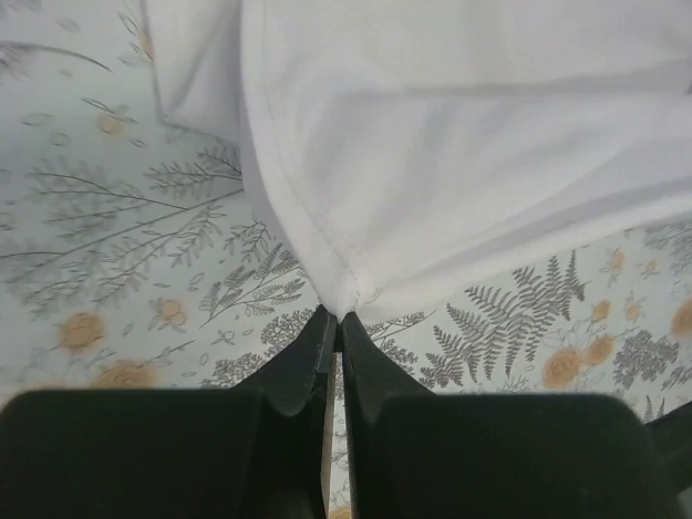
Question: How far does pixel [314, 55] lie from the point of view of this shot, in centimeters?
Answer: 21.6 centimeters

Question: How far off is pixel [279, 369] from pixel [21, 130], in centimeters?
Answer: 18.2 centimeters

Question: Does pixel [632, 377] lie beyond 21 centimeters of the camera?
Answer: yep

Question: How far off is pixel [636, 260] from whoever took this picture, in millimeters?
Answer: 353 millimeters

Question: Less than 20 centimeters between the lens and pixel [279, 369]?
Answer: yep

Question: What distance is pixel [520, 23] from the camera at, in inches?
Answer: 9.8 inches

